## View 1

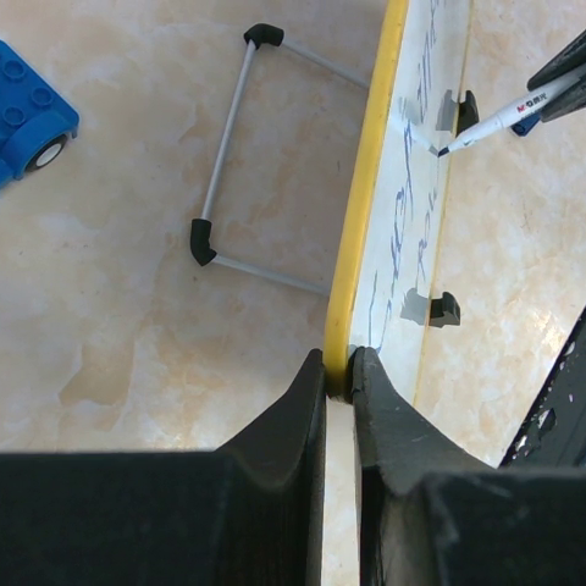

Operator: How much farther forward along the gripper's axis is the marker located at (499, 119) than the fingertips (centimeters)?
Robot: 16.0
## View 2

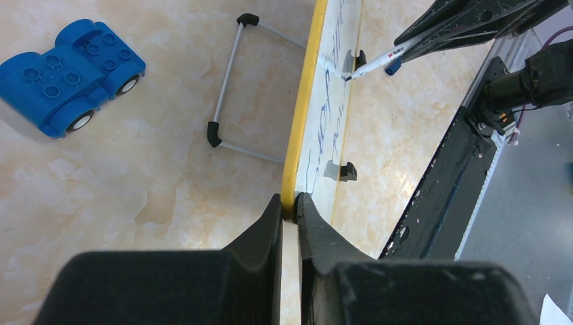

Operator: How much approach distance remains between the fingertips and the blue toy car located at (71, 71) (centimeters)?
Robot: 10.7
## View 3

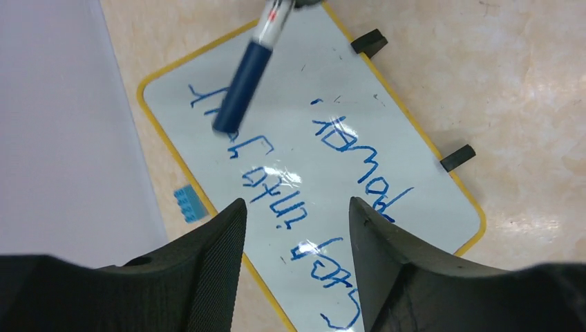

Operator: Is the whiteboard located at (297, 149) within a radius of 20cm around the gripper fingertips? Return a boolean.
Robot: True
